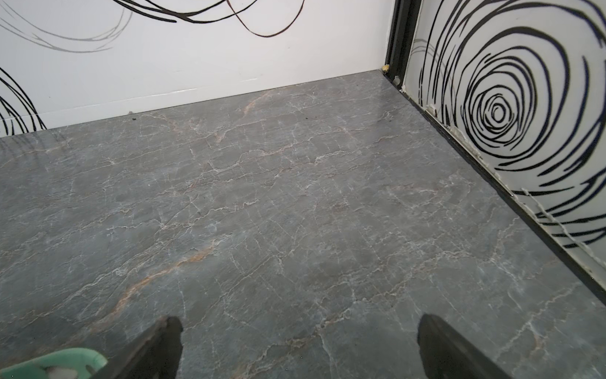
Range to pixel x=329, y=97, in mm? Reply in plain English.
I'd estimate 377 mm.
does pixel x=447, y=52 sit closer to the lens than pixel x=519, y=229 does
Nope
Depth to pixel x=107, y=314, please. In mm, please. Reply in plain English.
Close to 190 mm.
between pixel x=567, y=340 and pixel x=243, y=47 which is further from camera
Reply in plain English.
Pixel x=243, y=47 lies farther out.
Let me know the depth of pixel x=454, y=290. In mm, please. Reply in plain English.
185 mm or so.
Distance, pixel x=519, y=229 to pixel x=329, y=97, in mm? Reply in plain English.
Roughly 273 mm.
